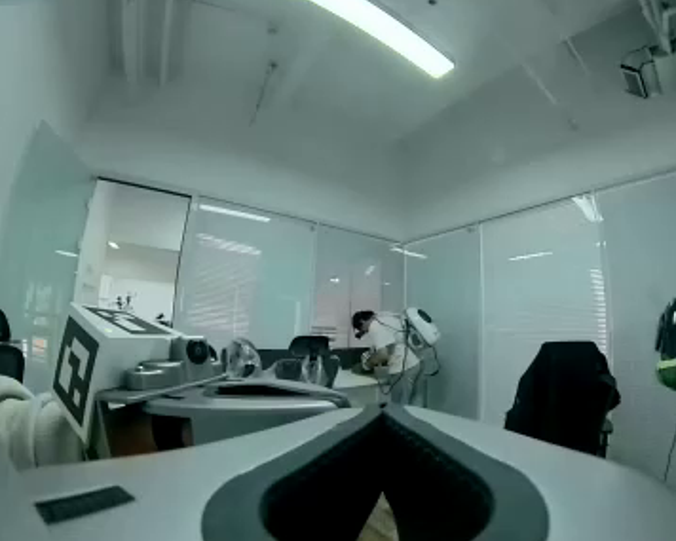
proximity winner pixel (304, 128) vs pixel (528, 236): pixel (528, 236)
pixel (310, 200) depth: 9.3 feet
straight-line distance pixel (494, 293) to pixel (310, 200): 6.5 feet
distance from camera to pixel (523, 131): 6.9 feet
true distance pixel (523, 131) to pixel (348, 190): 6.1 feet
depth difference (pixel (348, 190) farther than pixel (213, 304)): 2.4 feet
